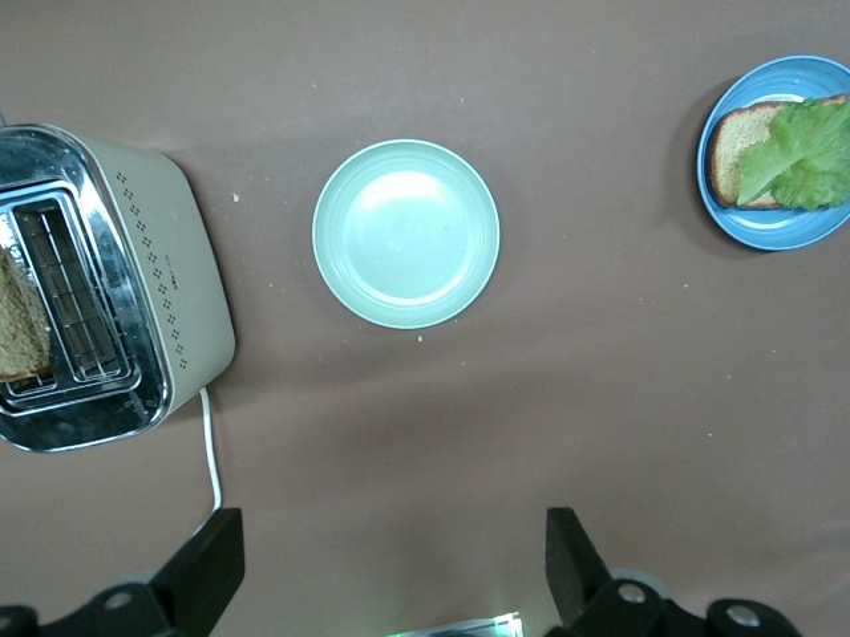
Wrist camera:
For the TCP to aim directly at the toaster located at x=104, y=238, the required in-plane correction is 234mm left and 107mm up.
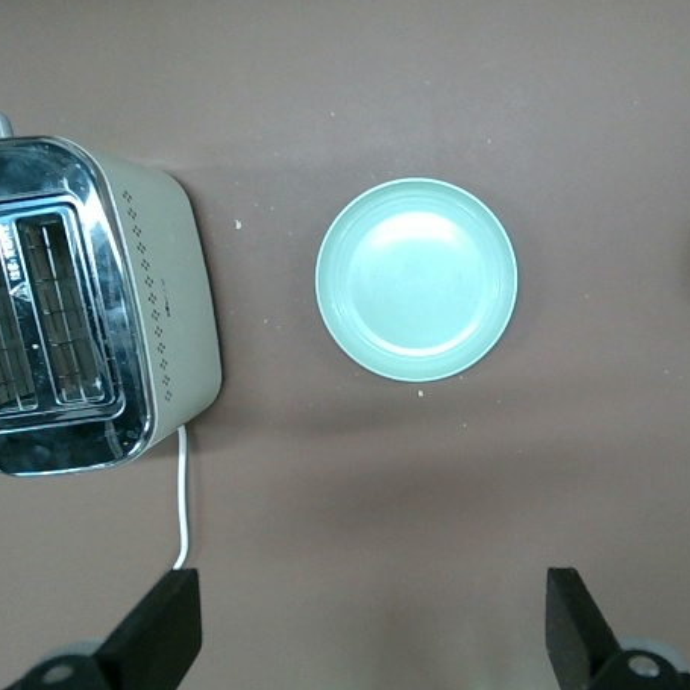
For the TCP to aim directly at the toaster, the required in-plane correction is 247mm left and 65mm up.
